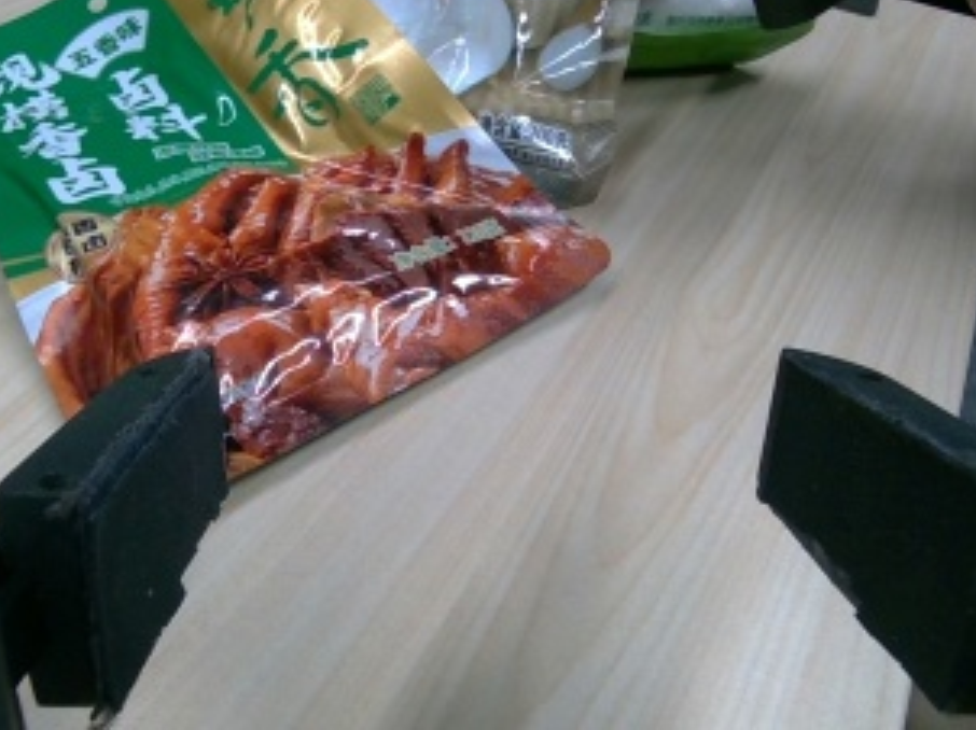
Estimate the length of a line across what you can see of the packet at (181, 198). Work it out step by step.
True span: about 14.9 cm
Edges: (10, 291), (426, 68)
Apparent span = sqrt((426 - 10)^2 + (291 - 68)^2) = 472 px
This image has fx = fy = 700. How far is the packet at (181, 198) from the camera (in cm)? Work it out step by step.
Depth = focal length * true span / apparent span = 700 * 14.9 / 472 = 22.1 cm
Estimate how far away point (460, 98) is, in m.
0.241
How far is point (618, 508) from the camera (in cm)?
17.6
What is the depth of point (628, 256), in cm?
23.7
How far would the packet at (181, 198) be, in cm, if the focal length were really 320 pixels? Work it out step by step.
Depth = focal length * true span / apparent span = 320 * 14.9 / 472 = 10.1 cm
